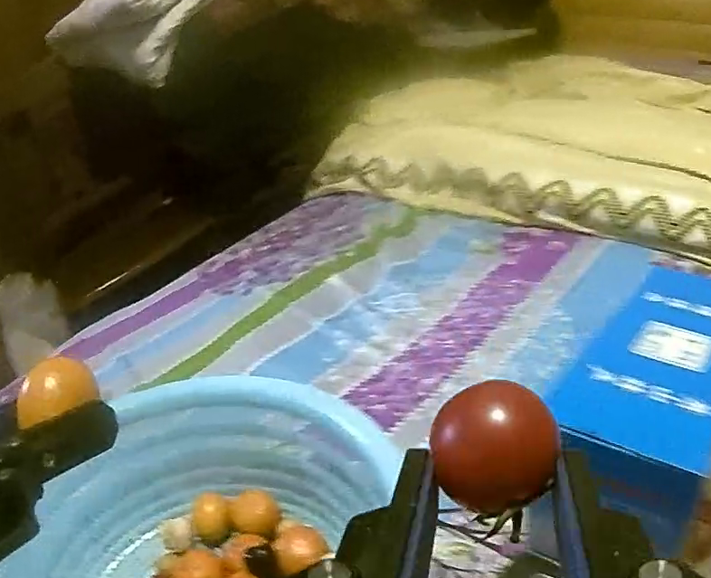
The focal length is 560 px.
Q: depth from camera for the red tomato at <493, 441>
A: approximately 105 millimetres
Q: Pixel <576, 133> — depth?
A: approximately 962 millimetres
Q: Given 1900 millimetres, is pixel <316, 9> nearer the camera than that? Return a boolean.
A: true
Q: distance pixel <576, 133> and the red tomato at <493, 441>
A: approximately 994 millimetres
Q: What's the spatial distance between pixel <612, 68> and pixel <688, 88>?
A: approximately 204 millimetres
Q: Is the gap between the camera and pixel <424, 130> smaller than 500 millimetres? Return a boolean.
A: false
Q: What's the range from the camera to pixel <612, 68>?
A: approximately 1207 millimetres
